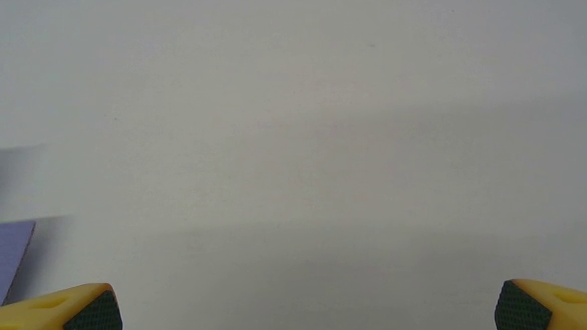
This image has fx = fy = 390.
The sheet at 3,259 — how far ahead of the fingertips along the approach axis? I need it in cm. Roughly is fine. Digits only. 7
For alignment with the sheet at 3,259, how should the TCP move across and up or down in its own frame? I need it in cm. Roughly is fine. left: 14; down: 5
